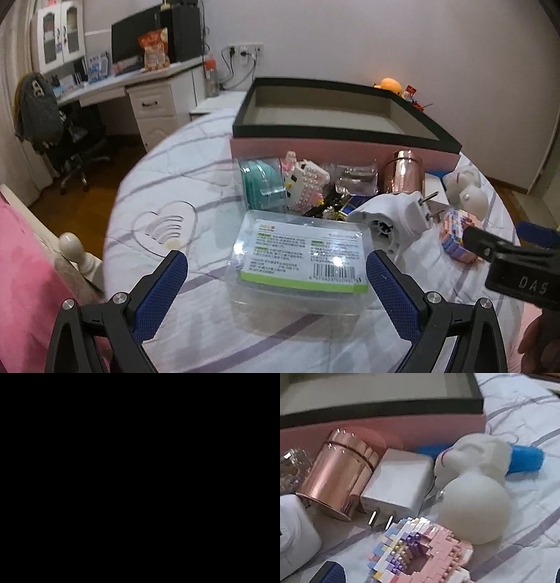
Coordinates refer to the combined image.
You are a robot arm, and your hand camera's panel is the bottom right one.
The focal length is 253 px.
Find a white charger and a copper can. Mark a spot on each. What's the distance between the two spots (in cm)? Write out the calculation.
White charger: pixel (398, 485), depth ≈ 17.1 cm
Copper can: pixel (341, 473), depth ≈ 15.7 cm
Offset across the image ≈ 3.7 cm
Depth offset = 17.1 - 15.7 = 1.4 cm
Straight-line distance = √(offset across the image² + depth offset²) = √(3.7² + 1.4²) = 4.0 cm
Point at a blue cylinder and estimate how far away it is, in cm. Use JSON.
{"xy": [525, 458], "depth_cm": 19.6}
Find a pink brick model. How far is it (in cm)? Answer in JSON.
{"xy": [424, 569], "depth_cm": 13.0}
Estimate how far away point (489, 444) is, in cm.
15.8
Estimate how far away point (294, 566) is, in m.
0.14
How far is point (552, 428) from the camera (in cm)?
25.0
